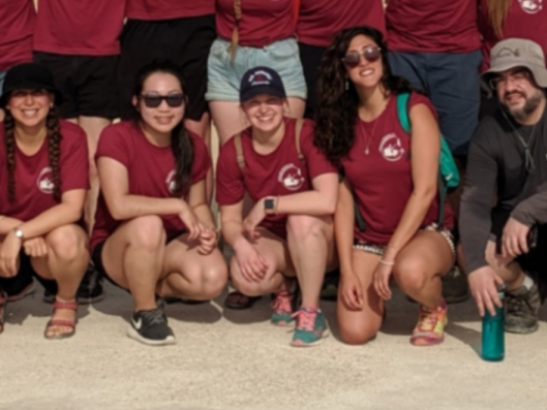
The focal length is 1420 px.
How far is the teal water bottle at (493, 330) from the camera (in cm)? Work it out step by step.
Edges: (497, 307), (496, 361)
Real size ≈ 23.4 cm
Size in the image = √((497 - 496)² + (361 - 307)²) = 54 px
Distance = focal length × real size / size in the image = 1420 × 23.4 / 54 = 615.3 cm
